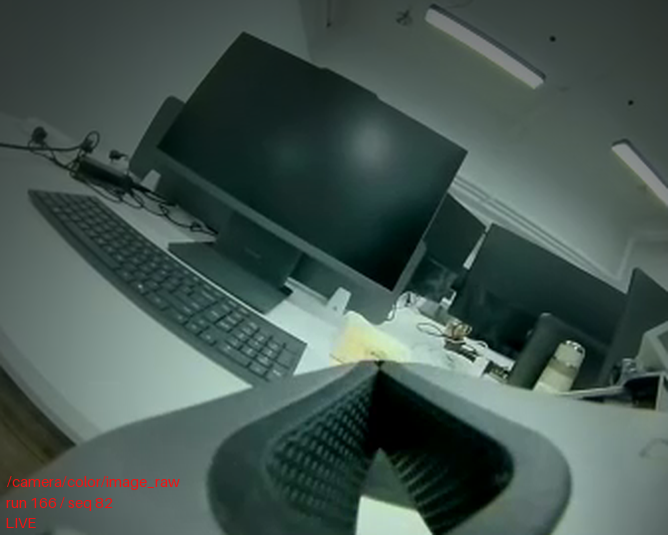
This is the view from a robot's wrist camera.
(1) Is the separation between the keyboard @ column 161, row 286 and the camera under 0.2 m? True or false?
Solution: False.
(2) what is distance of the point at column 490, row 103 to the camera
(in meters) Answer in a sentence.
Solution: The point at column 490, row 103 sits 3.12 m from the camera.
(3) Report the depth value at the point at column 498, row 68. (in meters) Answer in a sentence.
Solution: In camera coordinates, the point at column 498, row 68 has a depth of 2.57 m.
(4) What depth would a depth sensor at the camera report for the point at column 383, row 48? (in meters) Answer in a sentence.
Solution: The camera is separated from the point at column 383, row 48 by 3.16 m.
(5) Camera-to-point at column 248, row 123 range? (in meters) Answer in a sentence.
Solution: The estimated depth of the point at column 248, row 123 from the camera is 0.51 m.
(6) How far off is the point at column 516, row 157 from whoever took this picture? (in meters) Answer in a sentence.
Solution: From the lens, the point at column 516, row 157 is about 3.13 m away.
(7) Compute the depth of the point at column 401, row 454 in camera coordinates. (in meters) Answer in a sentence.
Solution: The image puts the point at column 401, row 454 at a depth of 0.10 m.
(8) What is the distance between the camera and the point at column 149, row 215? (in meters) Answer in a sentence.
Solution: The estimated depth of the point at column 149, row 215 from the camera is 0.58 m.
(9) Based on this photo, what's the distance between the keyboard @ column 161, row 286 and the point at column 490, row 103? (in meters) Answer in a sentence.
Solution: As the crow flies, the keyboard @ column 161, row 286 to the point at column 490, row 103 is 4.11 m.
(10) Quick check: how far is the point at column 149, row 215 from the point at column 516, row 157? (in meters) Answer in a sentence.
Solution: The direct distance between the point at column 149, row 215 and the point at column 516, row 157 works out to 3.89 m.
